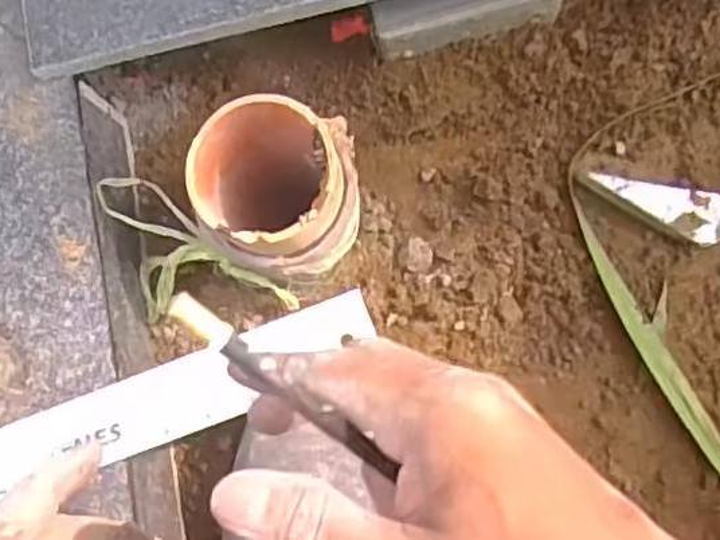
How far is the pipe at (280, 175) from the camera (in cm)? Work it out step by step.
Edges: (270, 93), (270, 276)
Physical size ≈ 11.1 cm
Size in the image = 276 − 93 = 183 px
Focal length ≈ 830 px
Distance = focal length × physical size ÷ size in the image = 830 × 11.1 ÷ 183 = 50.3 cm
